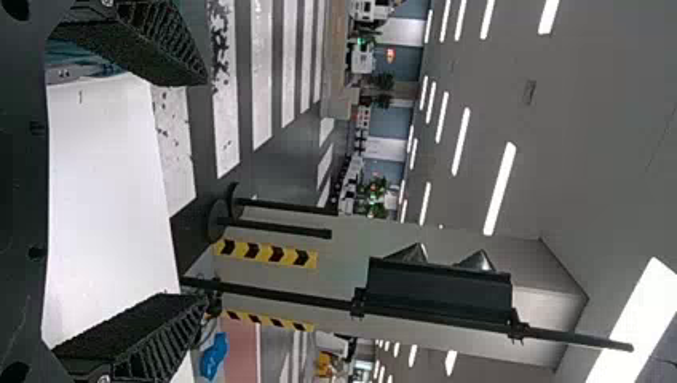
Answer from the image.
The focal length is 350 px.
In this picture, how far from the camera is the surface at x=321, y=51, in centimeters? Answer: About 593.0 centimeters.
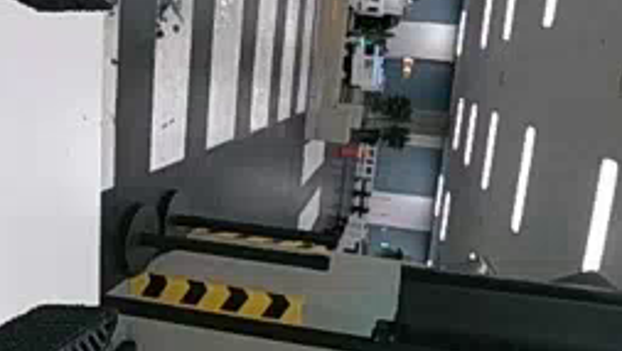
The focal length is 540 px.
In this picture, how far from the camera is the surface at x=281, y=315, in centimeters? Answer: About 233.2 centimeters.
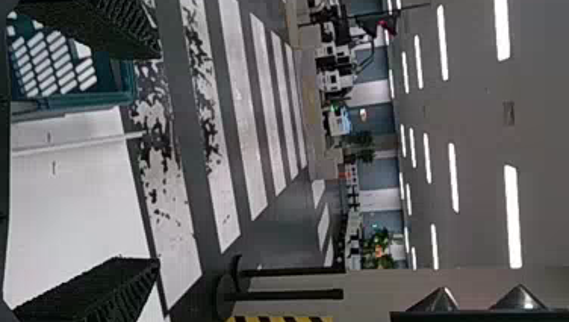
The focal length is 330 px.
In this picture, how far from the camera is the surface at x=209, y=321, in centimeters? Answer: About 221.7 centimeters.
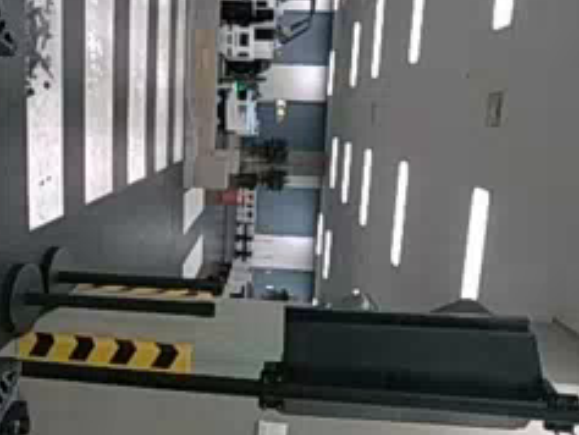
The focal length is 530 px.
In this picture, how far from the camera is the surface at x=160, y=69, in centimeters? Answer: About 479.6 centimeters.
